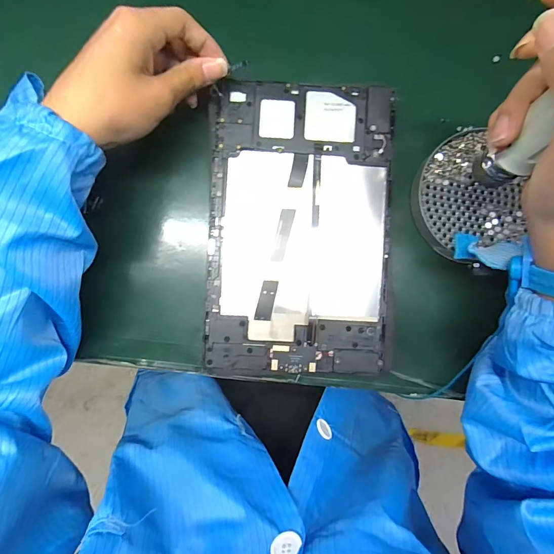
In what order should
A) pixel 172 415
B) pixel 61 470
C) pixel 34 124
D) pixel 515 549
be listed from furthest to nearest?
pixel 172 415 → pixel 61 470 → pixel 515 549 → pixel 34 124

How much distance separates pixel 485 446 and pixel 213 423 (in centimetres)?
22.9

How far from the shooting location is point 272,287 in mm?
302

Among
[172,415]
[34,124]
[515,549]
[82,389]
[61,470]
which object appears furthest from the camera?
[82,389]

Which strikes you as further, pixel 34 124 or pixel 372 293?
pixel 372 293

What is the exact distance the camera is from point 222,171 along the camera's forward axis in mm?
302

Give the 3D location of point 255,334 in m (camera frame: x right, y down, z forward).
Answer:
(-0.018, 0.048, 0.301)

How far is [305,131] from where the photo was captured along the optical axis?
30.5 centimetres

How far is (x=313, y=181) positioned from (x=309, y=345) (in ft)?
0.451

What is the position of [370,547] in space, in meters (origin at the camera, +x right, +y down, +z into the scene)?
(0.058, 0.167, 0.224)

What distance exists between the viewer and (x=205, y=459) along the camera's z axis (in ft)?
0.940

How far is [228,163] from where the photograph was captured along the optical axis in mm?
304

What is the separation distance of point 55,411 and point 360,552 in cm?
103.6

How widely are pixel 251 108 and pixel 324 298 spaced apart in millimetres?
170

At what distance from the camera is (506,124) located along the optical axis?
19.8 cm

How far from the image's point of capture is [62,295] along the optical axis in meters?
0.254

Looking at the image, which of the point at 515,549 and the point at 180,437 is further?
the point at 180,437

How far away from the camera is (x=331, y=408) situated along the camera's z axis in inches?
15.12

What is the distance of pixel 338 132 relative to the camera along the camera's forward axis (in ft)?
1.005

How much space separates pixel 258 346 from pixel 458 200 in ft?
0.716

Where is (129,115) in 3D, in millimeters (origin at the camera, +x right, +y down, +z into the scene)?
(-97, -107, 238)

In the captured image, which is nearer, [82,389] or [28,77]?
[28,77]

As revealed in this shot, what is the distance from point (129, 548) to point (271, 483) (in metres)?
0.103
